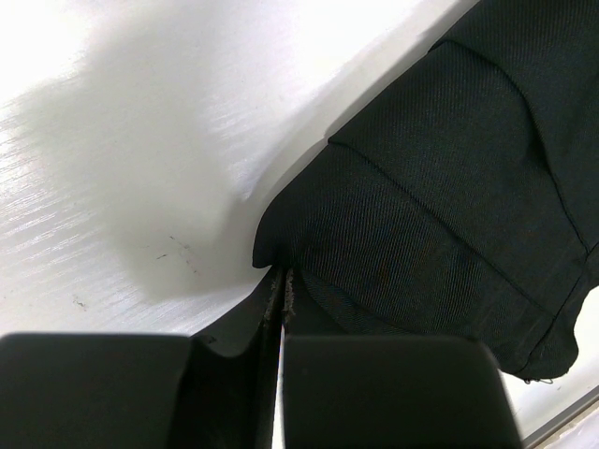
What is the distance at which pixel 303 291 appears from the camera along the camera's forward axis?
4.39 inches

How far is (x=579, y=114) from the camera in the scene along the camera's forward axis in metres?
0.170

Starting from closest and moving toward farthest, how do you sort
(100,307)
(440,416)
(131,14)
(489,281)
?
1. (440,416)
2. (131,14)
3. (100,307)
4. (489,281)

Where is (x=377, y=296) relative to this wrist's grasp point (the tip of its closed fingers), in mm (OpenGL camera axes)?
(42, -14, -18)

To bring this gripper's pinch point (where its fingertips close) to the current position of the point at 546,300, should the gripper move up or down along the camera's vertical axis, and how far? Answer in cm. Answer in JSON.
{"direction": "down", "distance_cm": 3.0}

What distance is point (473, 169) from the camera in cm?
16.0

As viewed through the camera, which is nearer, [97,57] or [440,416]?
[440,416]

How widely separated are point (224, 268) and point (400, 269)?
7.8 cm

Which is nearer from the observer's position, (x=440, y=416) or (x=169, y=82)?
(x=440, y=416)

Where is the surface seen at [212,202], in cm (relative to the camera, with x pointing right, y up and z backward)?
(-3.1, 0.9, -13.0)

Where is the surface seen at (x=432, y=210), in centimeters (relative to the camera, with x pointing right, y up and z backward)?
(5.7, 0.8, -15.8)

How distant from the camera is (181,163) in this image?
121 mm

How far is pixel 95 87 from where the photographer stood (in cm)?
10.3

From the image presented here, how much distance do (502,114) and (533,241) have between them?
0.088 m

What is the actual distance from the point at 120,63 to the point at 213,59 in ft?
0.087

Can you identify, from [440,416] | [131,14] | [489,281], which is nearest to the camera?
[440,416]

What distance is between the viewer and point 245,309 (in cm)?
9.6

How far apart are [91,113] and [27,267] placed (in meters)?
0.054

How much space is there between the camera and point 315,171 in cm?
13.8

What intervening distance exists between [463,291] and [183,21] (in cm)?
17.2

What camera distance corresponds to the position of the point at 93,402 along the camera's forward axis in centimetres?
3.0

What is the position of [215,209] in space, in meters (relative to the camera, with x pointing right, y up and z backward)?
(-0.030, 0.007, -0.132)

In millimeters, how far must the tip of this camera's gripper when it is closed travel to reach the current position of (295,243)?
14

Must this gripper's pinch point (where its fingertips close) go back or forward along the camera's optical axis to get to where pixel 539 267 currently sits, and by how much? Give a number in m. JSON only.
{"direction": "forward", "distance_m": 0.066}

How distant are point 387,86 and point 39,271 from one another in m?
0.136

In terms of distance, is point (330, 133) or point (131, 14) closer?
point (131, 14)

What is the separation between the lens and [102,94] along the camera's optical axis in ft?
0.343
